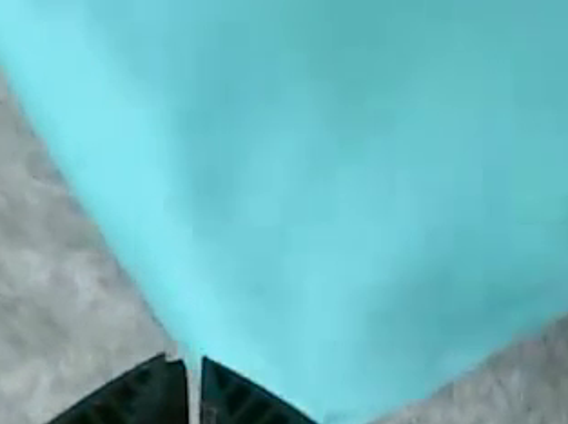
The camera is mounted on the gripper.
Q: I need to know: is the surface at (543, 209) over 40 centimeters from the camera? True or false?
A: false
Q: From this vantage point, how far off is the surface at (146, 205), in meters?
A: 0.167
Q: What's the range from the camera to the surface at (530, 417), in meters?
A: 0.199
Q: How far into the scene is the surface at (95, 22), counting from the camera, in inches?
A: 6.3
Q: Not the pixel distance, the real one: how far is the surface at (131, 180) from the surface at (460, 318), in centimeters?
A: 7.2
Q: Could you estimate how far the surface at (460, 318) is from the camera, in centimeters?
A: 16.5
